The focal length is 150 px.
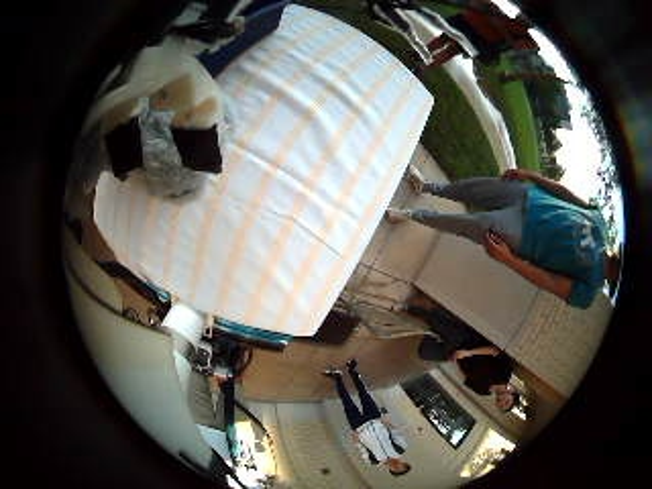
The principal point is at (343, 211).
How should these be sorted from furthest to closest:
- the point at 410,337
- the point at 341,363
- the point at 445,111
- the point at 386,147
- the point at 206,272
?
the point at 410,337, the point at 341,363, the point at 445,111, the point at 386,147, the point at 206,272

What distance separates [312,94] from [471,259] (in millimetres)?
1657

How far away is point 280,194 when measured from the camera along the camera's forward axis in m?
0.234

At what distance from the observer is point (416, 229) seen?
4.575 feet

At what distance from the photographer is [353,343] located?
1483 mm

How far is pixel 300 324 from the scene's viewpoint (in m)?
0.303

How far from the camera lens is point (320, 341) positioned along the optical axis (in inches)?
27.72

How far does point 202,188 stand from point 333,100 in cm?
26.5

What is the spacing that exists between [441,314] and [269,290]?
1.651 m

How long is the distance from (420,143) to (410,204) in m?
0.593

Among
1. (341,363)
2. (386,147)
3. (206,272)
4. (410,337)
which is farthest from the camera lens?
(410,337)

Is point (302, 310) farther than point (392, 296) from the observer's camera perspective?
No

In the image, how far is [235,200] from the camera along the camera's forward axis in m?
0.210

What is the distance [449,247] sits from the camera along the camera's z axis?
4.573ft

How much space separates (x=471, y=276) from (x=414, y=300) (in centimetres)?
73.7

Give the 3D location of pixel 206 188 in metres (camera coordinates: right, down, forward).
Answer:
(-0.209, -0.059, 0.187)

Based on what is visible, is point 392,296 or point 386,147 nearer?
point 386,147

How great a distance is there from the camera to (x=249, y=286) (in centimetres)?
24.6

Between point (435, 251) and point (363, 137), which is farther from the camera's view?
point (435, 251)

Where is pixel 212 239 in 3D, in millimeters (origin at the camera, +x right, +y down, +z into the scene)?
(-210, 23, 207)

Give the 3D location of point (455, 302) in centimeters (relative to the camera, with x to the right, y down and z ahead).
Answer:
(103.7, 69.0, 107.1)

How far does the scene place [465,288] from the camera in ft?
3.463

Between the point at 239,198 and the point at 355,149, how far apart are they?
0.216m
